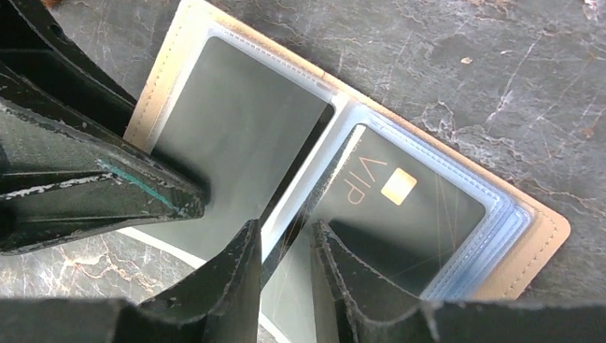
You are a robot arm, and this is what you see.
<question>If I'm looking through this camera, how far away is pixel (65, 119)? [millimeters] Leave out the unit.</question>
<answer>129</answer>
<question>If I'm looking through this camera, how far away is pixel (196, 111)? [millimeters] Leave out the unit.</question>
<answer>152</answer>
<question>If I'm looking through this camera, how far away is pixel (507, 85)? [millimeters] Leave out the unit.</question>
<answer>139</answer>
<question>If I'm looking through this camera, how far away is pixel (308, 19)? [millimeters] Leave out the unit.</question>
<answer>174</answer>
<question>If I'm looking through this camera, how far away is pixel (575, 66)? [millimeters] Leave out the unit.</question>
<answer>131</answer>
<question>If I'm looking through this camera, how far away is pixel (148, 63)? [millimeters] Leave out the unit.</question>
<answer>216</answer>
